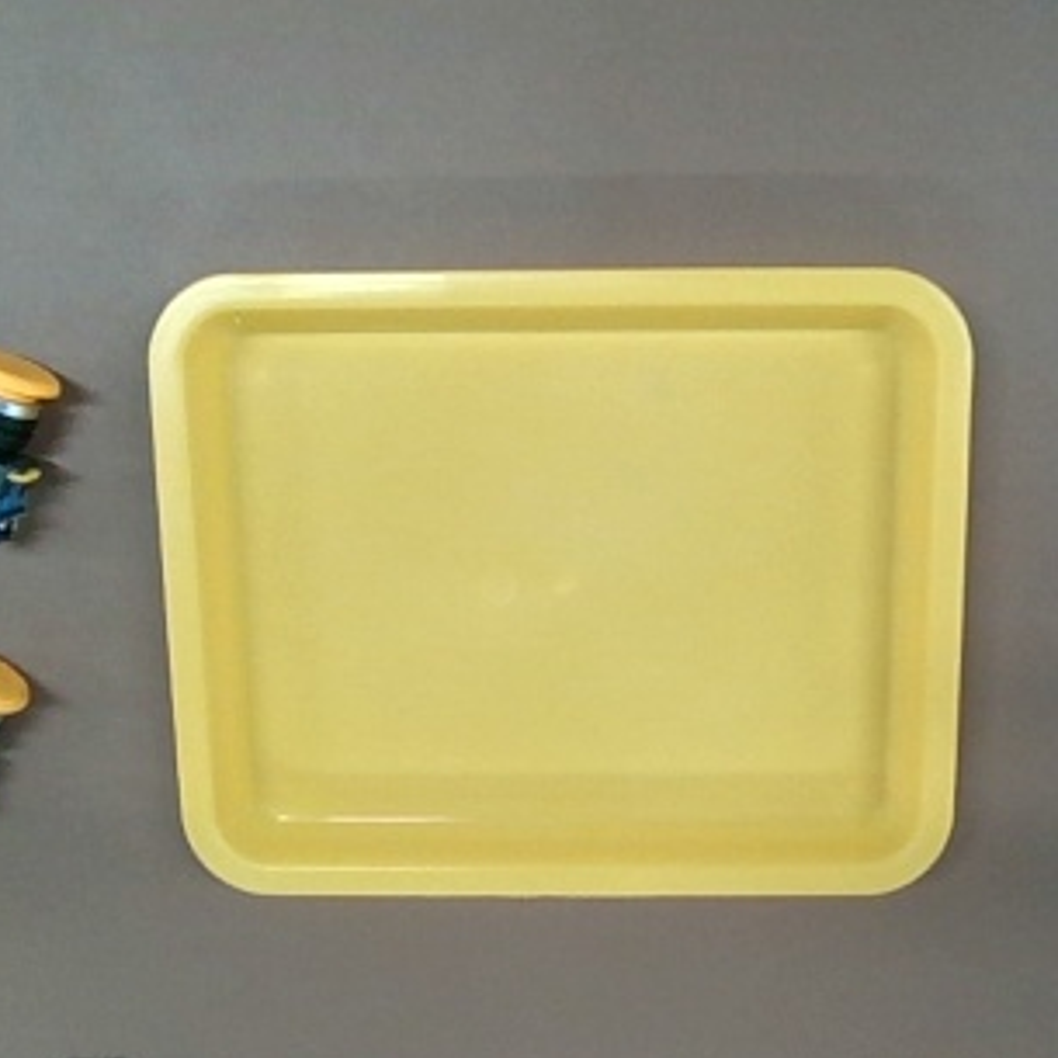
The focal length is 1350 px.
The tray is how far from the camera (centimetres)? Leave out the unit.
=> 59.2
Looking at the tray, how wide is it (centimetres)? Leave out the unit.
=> 33.7
